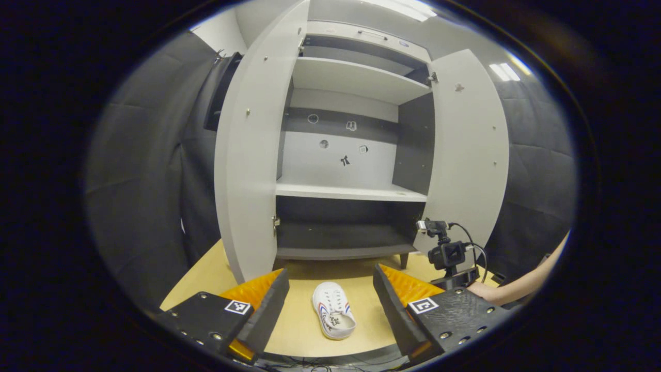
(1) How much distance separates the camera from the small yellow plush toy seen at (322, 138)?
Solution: I can't find the small yellow plush toy in this picture.
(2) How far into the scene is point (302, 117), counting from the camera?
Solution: The camera is 23.5 inches from point (302, 117).
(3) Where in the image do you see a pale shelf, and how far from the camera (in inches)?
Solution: (351, 192), 17.6 inches
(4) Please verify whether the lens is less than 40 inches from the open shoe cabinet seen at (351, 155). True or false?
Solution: true
